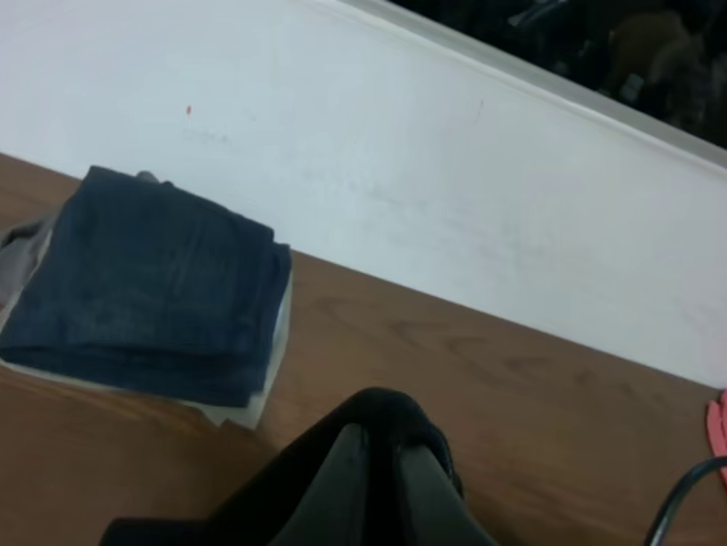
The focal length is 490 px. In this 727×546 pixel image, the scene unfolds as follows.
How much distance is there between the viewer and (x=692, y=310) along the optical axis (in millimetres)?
798

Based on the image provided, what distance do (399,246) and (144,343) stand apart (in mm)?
403

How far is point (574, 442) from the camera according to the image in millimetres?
682

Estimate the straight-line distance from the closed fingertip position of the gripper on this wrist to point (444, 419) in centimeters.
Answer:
56.9

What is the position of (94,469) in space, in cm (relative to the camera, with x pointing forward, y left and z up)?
(45.2, 24.4, -17.8)

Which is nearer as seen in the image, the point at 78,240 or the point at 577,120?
the point at 78,240

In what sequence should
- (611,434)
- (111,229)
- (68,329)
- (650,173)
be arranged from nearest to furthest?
1. (68,329)
2. (111,229)
3. (650,173)
4. (611,434)

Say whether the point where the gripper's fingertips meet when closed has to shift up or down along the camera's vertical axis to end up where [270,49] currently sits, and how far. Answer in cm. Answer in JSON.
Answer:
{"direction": "up", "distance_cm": 30.9}

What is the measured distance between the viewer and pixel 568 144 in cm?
65.0

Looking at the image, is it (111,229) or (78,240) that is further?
(111,229)

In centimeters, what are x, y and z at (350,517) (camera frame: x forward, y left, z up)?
(6.1, 0.2, -3.1)

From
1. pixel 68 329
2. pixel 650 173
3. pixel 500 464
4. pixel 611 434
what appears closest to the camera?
pixel 68 329

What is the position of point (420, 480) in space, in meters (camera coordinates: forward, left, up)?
(0.070, -0.008, -0.030)

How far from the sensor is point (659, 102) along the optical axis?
3.122 ft

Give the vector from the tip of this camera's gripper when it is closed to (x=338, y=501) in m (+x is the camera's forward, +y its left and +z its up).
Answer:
(-0.031, 0.006, 0.004)

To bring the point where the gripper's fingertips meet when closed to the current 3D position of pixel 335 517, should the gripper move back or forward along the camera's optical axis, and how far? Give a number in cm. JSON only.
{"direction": "back", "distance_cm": 3.4}

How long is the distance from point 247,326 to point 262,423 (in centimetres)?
10.8

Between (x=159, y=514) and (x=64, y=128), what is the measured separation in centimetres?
53.7

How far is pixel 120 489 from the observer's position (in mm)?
448

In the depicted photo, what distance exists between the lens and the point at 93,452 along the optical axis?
1.519 ft

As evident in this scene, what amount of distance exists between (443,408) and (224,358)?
293 millimetres

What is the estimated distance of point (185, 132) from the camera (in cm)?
68.0

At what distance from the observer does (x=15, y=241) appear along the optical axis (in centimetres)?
58.0

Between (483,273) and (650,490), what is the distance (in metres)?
0.384

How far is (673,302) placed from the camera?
31.09 inches

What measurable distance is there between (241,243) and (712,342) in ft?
2.658

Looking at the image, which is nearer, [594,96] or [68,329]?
[68,329]
